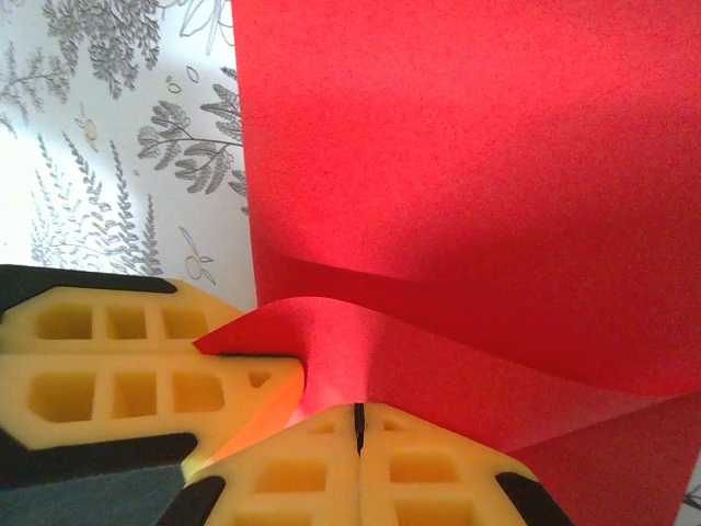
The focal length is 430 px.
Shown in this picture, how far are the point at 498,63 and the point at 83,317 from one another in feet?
0.320

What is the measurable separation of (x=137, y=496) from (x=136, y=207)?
0.108 meters

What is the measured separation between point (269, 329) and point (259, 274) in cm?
2.2

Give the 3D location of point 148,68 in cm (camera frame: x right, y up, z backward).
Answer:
(-6.2, 5.8, -12.7)

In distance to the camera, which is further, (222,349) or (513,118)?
(222,349)

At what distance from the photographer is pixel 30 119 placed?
7.75 inches

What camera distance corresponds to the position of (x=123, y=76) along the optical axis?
0.137 m

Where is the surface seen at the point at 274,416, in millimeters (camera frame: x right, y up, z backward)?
(-18, -36, -98)

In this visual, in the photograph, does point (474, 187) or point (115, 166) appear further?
point (115, 166)

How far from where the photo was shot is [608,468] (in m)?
0.070

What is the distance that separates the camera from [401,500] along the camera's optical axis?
0.188 ft

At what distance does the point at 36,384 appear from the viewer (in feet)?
0.246

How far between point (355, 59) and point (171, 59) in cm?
6.6

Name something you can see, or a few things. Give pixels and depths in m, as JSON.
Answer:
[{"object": "sheet", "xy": [471, 164], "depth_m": 0.073}]

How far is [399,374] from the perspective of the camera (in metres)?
0.091

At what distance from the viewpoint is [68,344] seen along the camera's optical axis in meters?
0.084

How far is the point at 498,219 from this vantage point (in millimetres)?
72

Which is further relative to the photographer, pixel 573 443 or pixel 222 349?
pixel 222 349
